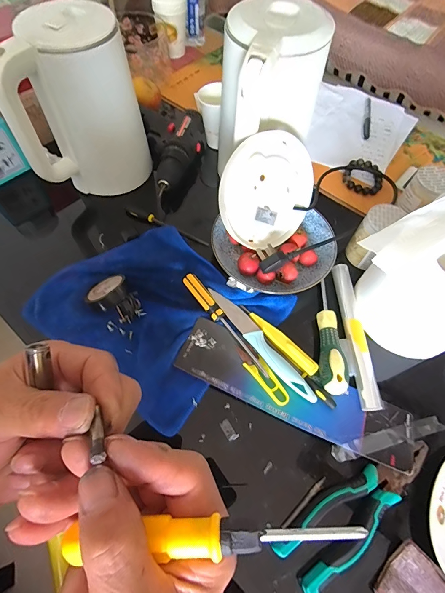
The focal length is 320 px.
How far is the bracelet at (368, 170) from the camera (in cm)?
56.5
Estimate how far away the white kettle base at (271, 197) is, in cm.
42.6
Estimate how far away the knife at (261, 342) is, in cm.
41.2
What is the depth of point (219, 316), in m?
0.407
